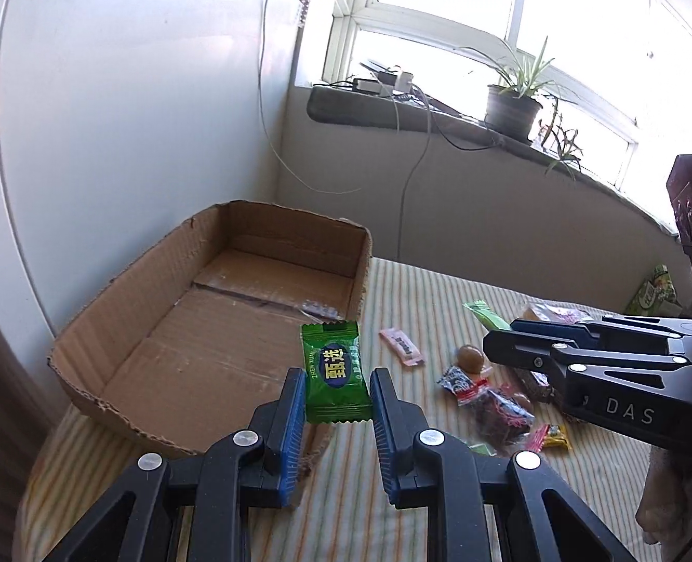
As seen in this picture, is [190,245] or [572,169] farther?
[572,169]

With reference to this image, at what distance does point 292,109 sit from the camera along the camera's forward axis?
0.617m

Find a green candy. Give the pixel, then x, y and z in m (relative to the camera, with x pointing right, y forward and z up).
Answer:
(333, 371), at (-0.005, 0.119, -0.035)

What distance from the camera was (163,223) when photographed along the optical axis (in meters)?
0.292

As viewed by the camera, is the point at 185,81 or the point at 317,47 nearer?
the point at 185,81

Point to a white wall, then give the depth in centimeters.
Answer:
(137, 106), 19.6 centimeters

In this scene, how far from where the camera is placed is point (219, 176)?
0.404 metres

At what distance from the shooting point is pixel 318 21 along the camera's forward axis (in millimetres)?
589

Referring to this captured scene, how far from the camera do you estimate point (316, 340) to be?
0.429 ft

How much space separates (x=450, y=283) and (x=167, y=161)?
352mm

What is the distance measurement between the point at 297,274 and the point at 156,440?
242mm

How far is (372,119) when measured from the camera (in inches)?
24.16

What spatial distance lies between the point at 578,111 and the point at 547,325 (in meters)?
1.661

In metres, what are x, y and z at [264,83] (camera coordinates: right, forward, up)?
(-0.135, 0.457, 0.337)

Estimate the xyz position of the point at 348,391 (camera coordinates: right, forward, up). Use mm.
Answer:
(1, 113, -40)

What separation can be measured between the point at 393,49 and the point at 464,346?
53.83 inches

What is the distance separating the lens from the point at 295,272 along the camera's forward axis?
0.337 metres

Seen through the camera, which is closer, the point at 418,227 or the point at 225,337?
the point at 225,337

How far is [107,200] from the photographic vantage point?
197 mm
